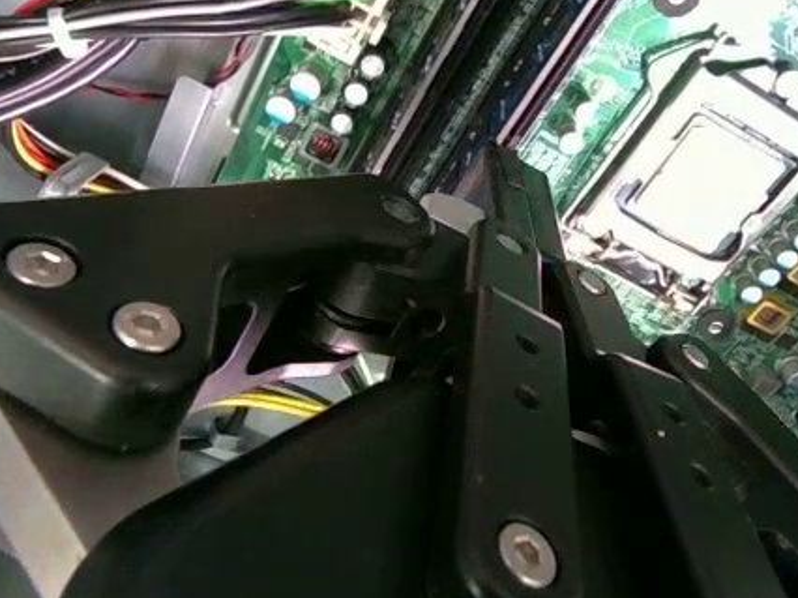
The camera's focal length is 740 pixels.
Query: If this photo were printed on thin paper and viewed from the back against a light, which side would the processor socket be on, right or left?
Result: Left
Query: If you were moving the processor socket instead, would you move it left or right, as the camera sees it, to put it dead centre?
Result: Left
